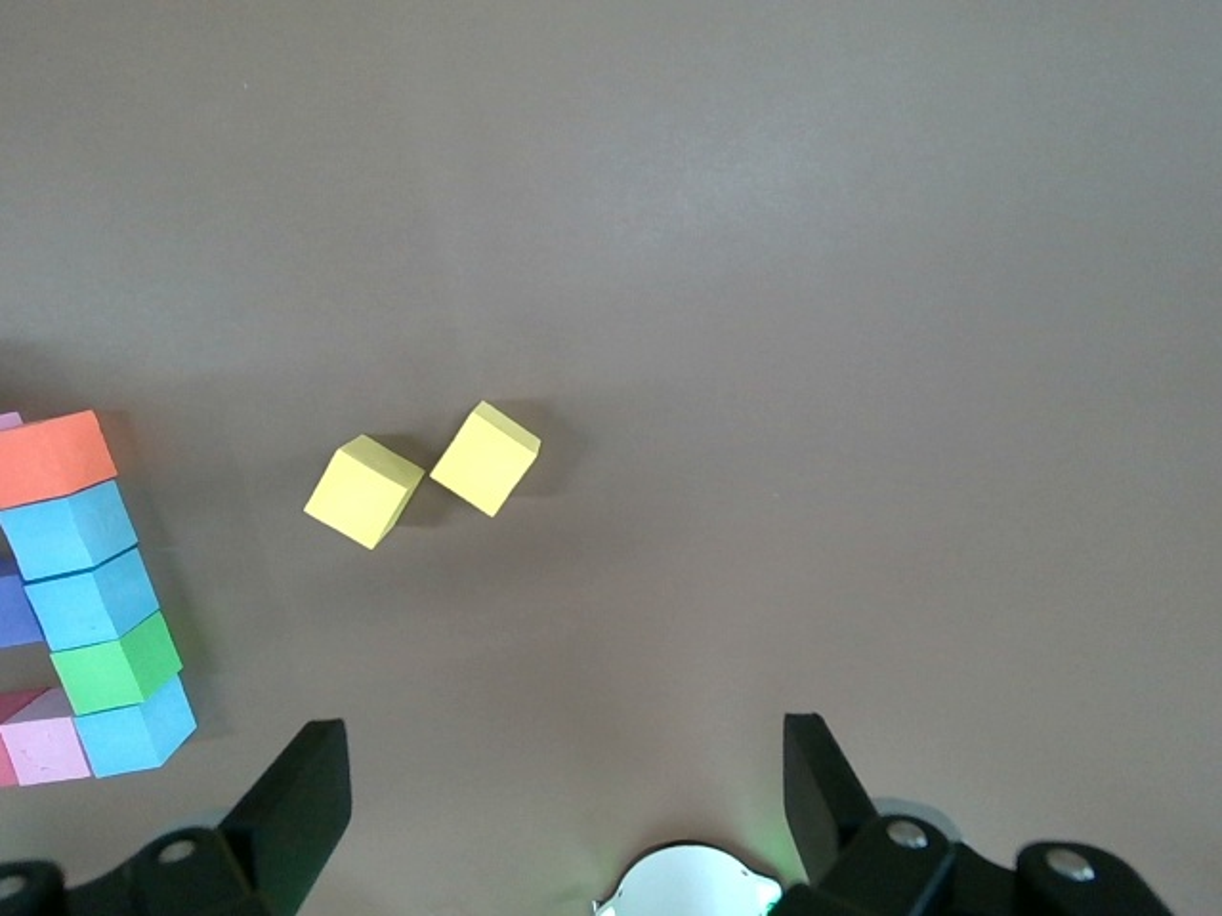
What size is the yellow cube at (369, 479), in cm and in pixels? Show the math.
Actual size ≈ 7.8 cm
Edge pixels: (340, 530), (388, 448)
Size in pixels = sqrt((388 - 340)^2 + (530 - 448)^2) = 95 px
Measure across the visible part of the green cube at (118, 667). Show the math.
Actual size ≈ 5.8 cm
Edge pixels: (108, 641), (133, 704)
Size in pixels = sqrt((133 - 108)^2 + (704 - 641)^2) = 68 px
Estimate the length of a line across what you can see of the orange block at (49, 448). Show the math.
Actual size ≈ 6.0 cm
Edge pixels: (43, 422), (60, 497)
Size in pixels = sqrt((60 - 43)^2 + (497 - 422)^2) = 77 px
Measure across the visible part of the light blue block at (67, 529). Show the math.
Actual size ≈ 6.0 cm
Edge pixels: (59, 498), (79, 570)
Size in pixels = sqrt((79 - 59)^2 + (570 - 498)^2) = 75 px
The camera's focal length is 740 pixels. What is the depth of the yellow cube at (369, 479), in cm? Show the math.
Distance = focal length * actual size / size in pixels = 740 * 7.8 / 95 = 60.8 cm
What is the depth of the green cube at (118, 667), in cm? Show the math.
Distance = focal length * actual size / size in pixels = 740 * 5.8 / 68 = 63.1 cm
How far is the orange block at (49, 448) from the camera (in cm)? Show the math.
Distance = focal length * actual size / size in pixels = 740 * 6.0 / 77 = 57.7 cm
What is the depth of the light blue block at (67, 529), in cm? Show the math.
Distance = focal length * actual size / size in pixels = 740 * 6.0 / 75 = 59.2 cm
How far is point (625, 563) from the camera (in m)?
0.660
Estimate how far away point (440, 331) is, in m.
0.611
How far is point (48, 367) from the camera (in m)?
0.617
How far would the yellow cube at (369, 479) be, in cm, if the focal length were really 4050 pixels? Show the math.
Distance = focal length * actual size / size in pixels = 4050 * 7.8 / 95 = 332.5 cm
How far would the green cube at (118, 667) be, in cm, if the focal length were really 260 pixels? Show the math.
Distance = focal length * actual size / size in pixels = 260 * 5.8 / 68 = 22.2 cm
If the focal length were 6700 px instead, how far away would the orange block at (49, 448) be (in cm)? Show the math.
Distance = focal length * actual size / size in pixels = 6700 * 6.0 / 77 = 522.1 cm
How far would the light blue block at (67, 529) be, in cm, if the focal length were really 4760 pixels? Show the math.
Distance = focal length * actual size / size in pixels = 4760 * 6.0 / 75 = 380.8 cm
